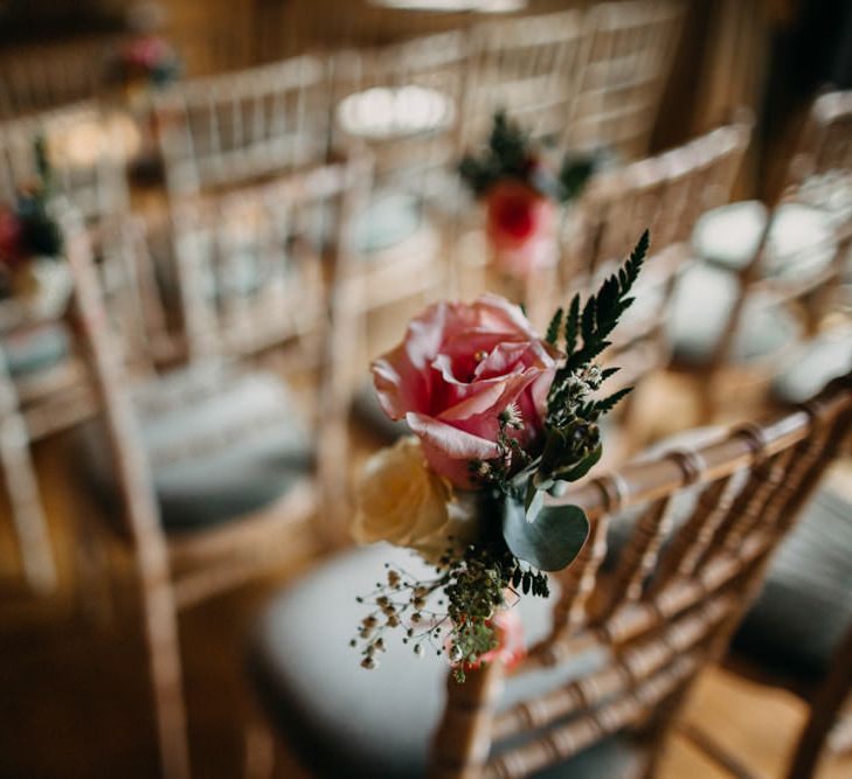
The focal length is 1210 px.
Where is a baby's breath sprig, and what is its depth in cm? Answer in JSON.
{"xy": [448, 605], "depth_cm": 60.9}
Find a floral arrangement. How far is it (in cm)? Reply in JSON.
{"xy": [485, 464], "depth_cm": 58.3}
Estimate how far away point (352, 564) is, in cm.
87.1
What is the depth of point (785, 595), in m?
0.847
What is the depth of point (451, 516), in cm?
60.0
